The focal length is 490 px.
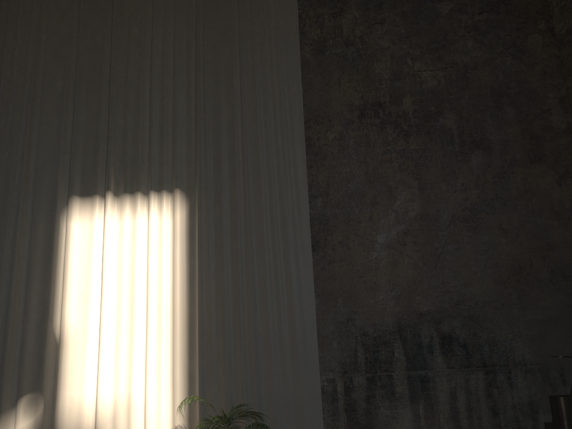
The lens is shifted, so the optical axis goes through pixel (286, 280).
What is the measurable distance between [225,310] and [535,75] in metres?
5.84

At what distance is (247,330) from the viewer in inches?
264

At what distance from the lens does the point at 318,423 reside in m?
6.39

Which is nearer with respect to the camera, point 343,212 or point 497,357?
point 497,357

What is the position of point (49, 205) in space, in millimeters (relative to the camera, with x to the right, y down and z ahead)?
(-3555, -1128, 7377)

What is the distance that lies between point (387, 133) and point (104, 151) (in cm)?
432

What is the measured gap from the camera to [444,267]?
6.87m

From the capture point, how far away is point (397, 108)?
7.49m

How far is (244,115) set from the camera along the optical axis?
24.4ft

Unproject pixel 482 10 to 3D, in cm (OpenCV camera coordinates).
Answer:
(311, -428, 777)

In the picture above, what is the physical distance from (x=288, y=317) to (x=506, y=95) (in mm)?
4706

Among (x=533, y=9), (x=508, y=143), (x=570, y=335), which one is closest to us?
(x=570, y=335)

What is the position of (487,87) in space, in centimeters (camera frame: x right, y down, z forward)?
(307, -294, 745)

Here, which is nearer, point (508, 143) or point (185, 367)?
point (185, 367)

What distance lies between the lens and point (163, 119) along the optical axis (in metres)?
7.54

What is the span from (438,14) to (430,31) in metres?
0.33

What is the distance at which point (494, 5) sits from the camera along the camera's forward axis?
777 cm

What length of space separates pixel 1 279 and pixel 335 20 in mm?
6502

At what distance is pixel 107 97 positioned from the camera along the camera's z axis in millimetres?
7752

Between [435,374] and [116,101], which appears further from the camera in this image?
[116,101]

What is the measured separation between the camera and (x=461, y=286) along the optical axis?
680 centimetres

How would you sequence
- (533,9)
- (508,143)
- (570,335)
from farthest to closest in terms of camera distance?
(533,9) > (508,143) > (570,335)

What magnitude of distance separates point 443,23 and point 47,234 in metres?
6.93
